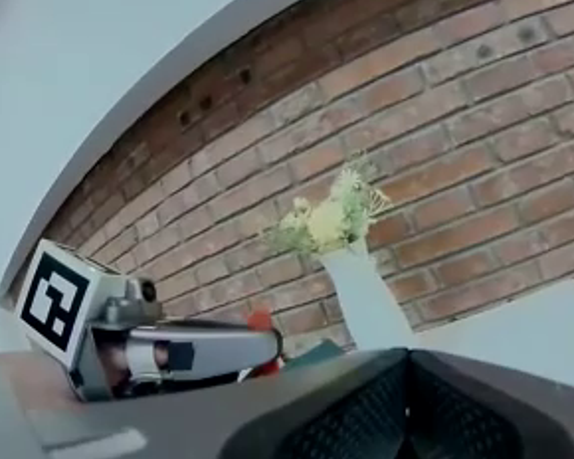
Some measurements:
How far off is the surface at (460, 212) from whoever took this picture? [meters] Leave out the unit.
0.460

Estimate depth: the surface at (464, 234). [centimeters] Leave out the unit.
46.5

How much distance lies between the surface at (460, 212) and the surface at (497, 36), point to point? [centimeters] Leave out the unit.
33.0

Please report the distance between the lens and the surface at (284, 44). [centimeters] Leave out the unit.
57.0

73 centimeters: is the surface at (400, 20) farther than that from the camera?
nope

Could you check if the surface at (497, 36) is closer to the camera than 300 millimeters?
nope

